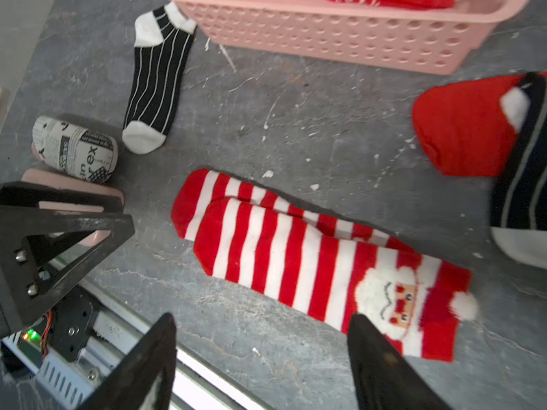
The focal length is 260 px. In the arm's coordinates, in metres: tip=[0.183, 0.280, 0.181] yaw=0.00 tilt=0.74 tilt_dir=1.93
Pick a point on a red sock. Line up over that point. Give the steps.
Red sock: at (334, 277)
Where the gripper would land: (321, 273)
Error right in the picture ≈ 0.011 m
Error up in the picture ≈ -0.003 m
Picture right, in the arm's axes = (cos(yaw), sin(yaw)) = (cos(0.00), sin(0.00)) = (1.000, 0.000)
Picture up, in the arm's axes = (-sin(yaw), cos(yaw)) = (0.000, 1.000)
Move = error right × picture right + error up × picture up = 0.011 × (1.000, 0.000) + (-0.003) × (0.000, 1.000) = (0.011, -0.003) m
Target = tip + move = (0.183, 0.280) + (0.011, -0.003) = (0.194, 0.277) m
Distance to move = √(0.011² + (-0.003)²) = 0.011 m
Lined up to begin with (within 0.02 m)? 0.011 < 0.02, so yes
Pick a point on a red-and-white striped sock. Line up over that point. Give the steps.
Red-and-white striped sock: at (208, 186)
Where the gripper would land: (321, 273)
Error right in the picture ≈ -0.122 m
Error up in the picture ≈ 0.081 m
Picture right, in the arm's axes = (cos(yaw), sin(yaw)) = (cos(0.00), sin(0.00)) = (1.000, 0.000)
Picture up, in the arm's axes = (-sin(yaw), cos(yaw)) = (0.000, 1.000)
Move = error right × picture right + error up × picture up = -0.122 × (1.000, 0.000) + 0.081 × (0.000, 1.000) = (-0.122, 0.081) m
Target = tip + move = (0.183, 0.280) + (-0.122, 0.081) = (0.061, 0.361) m
Distance to move = √((-0.122)² + 0.081²) = 0.146 m
Lined up to begin with (within 0.02 m)? 0.146 ≥ 0.02, so no
